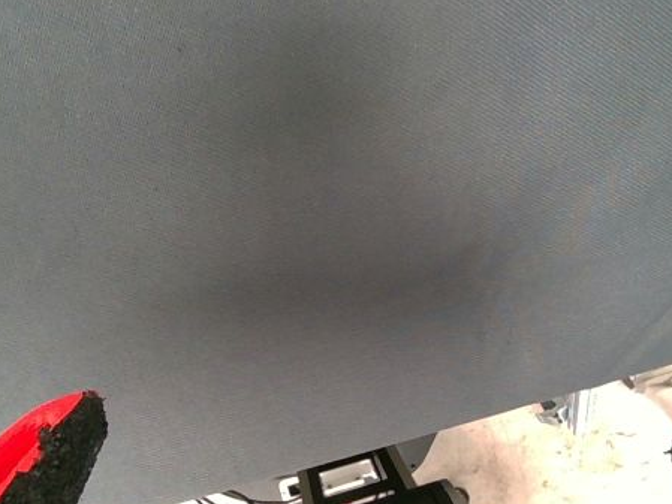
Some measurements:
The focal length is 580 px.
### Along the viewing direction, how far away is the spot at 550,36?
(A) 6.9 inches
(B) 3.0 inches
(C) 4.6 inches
(A) 6.9 inches

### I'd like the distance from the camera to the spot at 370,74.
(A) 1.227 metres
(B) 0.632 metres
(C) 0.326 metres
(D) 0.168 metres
(D) 0.168 metres

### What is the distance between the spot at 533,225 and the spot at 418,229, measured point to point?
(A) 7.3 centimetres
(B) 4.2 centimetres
(B) 4.2 centimetres

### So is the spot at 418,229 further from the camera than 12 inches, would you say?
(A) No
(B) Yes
(A) No

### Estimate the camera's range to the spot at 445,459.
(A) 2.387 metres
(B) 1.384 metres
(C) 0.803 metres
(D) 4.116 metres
(B) 1.384 metres

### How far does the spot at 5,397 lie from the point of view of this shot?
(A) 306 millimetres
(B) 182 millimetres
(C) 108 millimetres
(B) 182 millimetres

